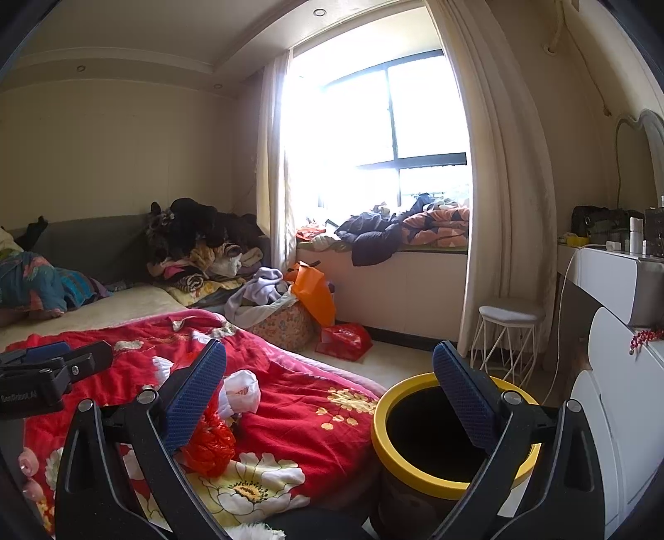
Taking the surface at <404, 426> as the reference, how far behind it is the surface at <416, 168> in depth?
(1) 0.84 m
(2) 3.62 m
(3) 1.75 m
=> 3
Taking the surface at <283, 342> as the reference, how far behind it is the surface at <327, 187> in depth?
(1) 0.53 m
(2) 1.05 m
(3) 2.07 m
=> 2
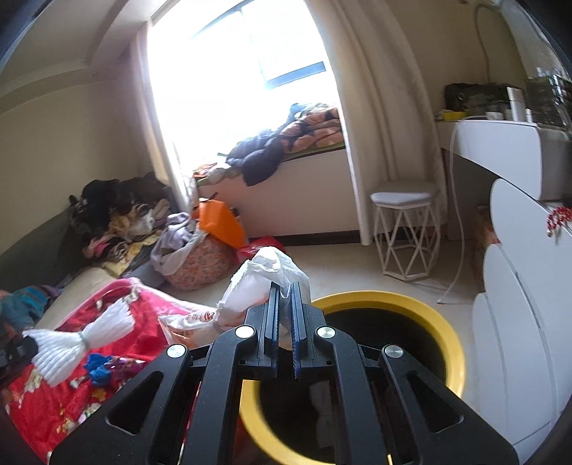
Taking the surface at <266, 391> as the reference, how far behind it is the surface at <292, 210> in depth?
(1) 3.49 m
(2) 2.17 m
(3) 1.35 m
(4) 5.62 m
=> 3
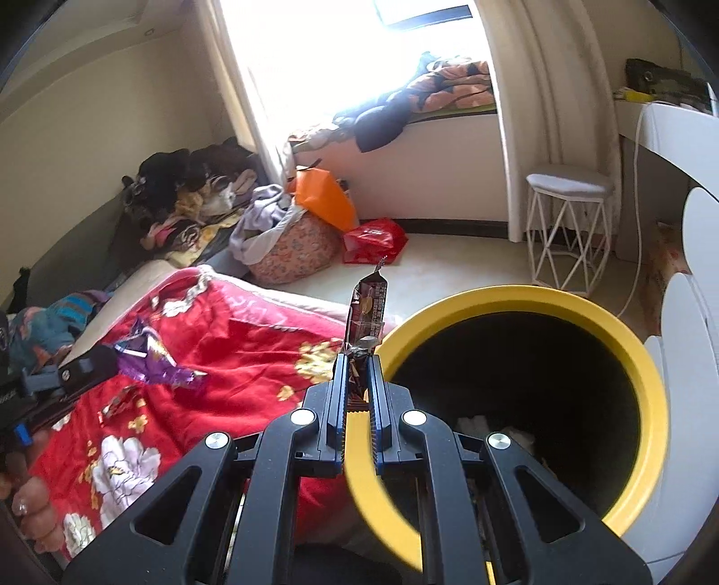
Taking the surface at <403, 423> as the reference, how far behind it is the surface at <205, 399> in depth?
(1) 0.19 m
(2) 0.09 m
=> 1
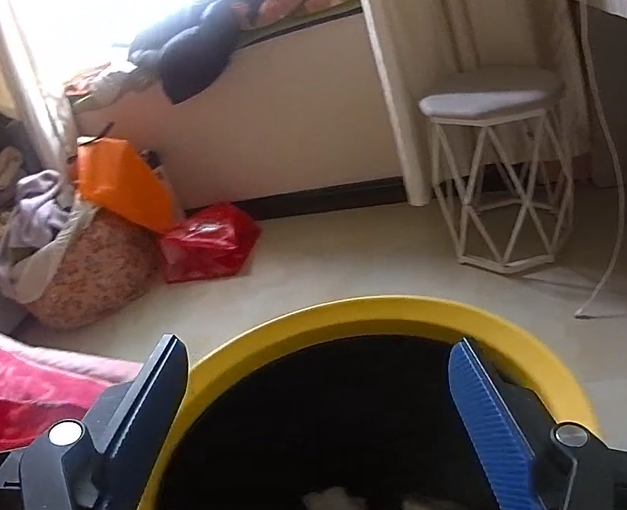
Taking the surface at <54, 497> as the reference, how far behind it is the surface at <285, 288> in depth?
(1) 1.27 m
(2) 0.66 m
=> 1
